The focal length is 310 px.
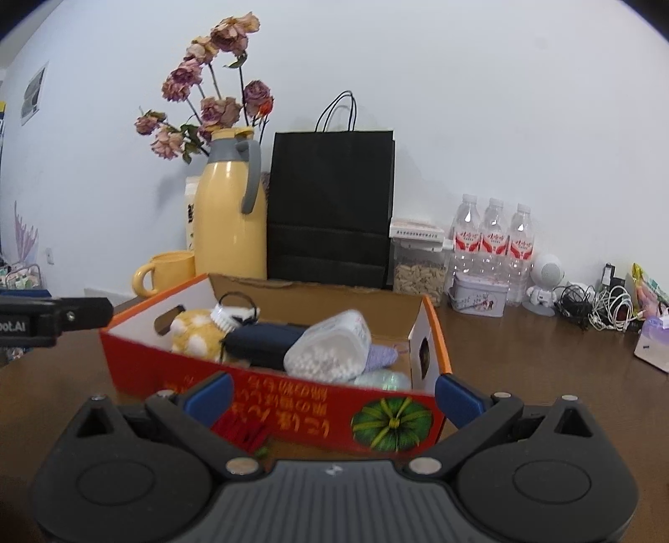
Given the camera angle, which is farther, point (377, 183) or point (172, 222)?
point (172, 222)

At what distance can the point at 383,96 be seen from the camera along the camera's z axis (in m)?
0.58

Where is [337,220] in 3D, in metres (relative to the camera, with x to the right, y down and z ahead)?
(0.005, -0.158, 0.592)

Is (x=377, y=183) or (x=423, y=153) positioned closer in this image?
(x=377, y=183)

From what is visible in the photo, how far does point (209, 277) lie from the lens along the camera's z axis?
1.484ft

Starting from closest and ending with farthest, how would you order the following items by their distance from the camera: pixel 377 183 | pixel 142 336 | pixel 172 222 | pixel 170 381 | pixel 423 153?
1. pixel 170 381
2. pixel 142 336
3. pixel 377 183
4. pixel 423 153
5. pixel 172 222

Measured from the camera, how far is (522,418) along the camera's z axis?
7.5 cm

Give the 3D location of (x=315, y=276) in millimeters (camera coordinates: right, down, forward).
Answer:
(-39, -51, 632)

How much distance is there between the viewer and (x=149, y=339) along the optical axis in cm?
31.5

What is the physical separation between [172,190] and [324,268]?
55.0 cm

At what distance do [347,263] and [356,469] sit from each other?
0.56 m

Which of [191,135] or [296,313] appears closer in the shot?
[296,313]

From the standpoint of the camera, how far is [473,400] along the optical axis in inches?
3.87

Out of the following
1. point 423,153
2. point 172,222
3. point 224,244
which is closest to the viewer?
point 224,244

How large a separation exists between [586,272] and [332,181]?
64.4cm

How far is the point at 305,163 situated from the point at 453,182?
322 mm

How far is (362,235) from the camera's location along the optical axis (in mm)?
584

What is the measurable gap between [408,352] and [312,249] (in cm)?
31.5

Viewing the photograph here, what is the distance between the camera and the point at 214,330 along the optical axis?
1.014 feet

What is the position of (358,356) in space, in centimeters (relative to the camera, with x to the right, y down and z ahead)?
(1.8, 4.3, 23.7)

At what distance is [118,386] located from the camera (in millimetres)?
266

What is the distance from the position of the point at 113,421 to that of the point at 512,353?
47.1cm

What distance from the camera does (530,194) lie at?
0.57 metres
